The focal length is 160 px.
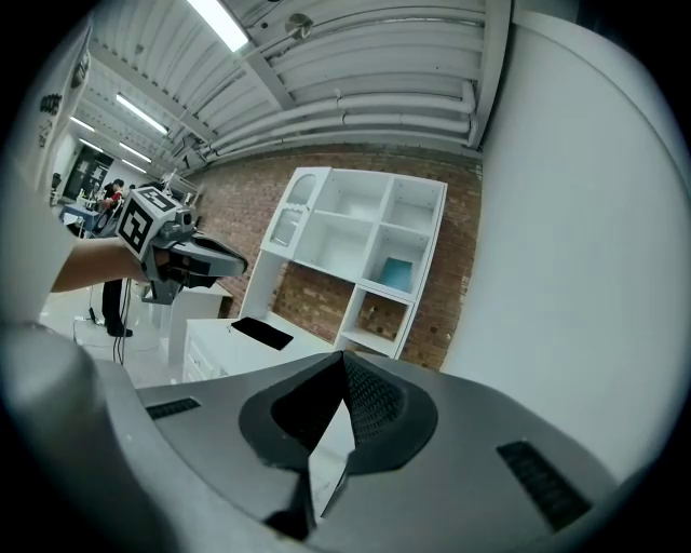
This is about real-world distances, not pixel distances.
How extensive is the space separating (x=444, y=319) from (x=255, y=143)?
2731 millimetres

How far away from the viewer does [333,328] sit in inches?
43.84

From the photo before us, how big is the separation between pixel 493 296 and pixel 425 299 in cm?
42.7

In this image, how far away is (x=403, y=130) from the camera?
40.55 inches

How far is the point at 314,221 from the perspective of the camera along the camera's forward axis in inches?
39.54

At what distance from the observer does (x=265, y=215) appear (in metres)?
1.526

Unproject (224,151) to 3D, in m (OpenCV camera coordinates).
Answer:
(-1.826, -1.854, 1.798)

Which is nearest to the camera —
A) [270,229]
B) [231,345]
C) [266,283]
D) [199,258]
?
[199,258]

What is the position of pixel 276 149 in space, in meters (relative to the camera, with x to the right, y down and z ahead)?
(-0.871, -1.608, 1.730)

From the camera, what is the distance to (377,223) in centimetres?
81.6

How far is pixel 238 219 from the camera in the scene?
167.3 cm

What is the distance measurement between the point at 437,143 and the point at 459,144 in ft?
0.660

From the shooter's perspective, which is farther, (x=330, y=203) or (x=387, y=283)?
(x=330, y=203)

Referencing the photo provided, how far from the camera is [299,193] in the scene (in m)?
1.042

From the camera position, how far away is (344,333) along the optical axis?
782 mm

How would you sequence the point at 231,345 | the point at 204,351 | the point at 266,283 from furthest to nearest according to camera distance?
the point at 266,283
the point at 231,345
the point at 204,351

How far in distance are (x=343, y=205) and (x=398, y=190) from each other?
1.383 ft

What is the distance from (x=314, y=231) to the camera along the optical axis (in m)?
1.036

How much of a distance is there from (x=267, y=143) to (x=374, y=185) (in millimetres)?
1614

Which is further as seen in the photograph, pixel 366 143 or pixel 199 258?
pixel 366 143

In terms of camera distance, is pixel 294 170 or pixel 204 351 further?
pixel 294 170

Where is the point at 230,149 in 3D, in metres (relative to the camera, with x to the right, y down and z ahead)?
(-1.640, -1.791, 1.731)

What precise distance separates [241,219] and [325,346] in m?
1.651
